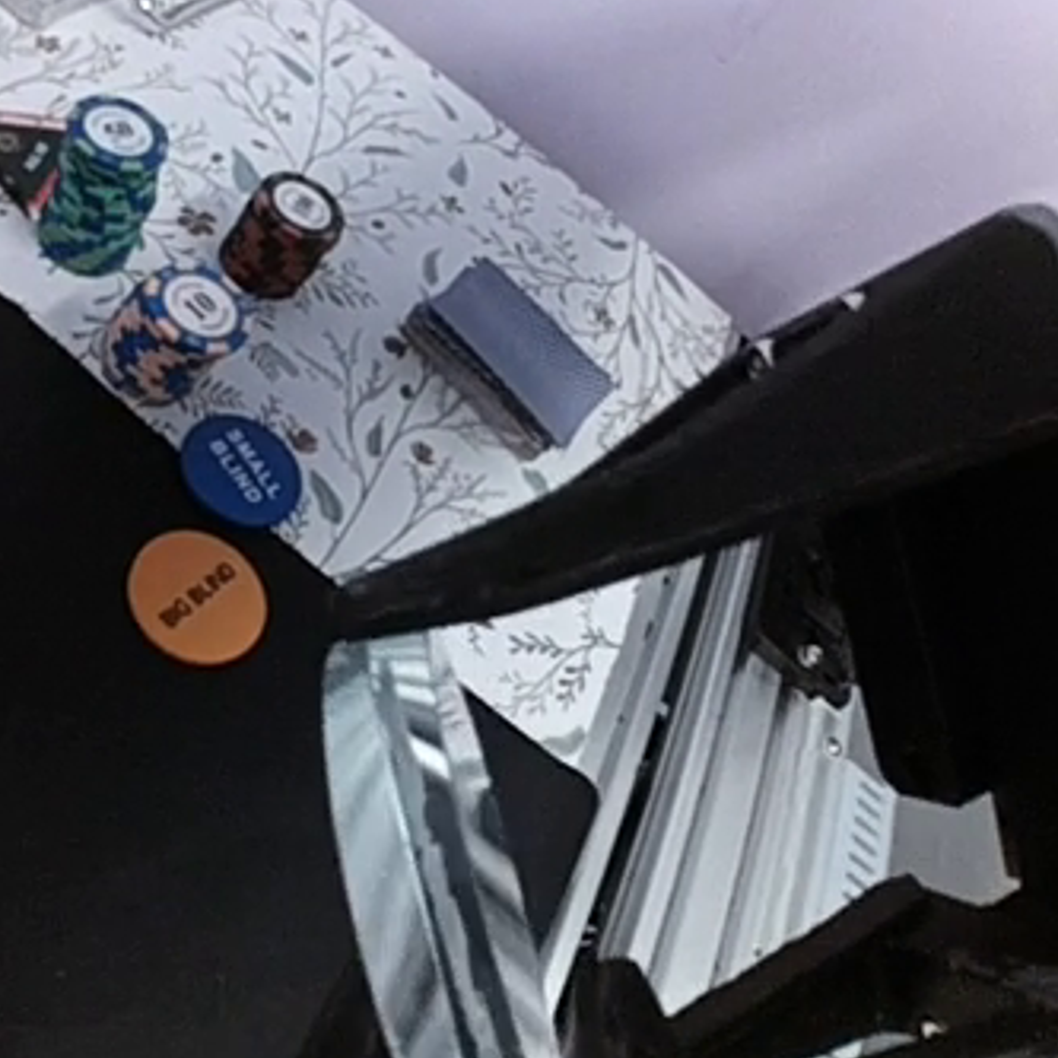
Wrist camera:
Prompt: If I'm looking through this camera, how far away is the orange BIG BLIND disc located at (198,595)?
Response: I'd estimate 34.7 cm.

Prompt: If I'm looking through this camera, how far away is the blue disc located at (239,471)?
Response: I'd estimate 38.6 cm.

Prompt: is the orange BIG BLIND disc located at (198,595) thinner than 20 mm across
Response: no

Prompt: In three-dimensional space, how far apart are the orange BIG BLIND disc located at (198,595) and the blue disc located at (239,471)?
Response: 5.6 cm

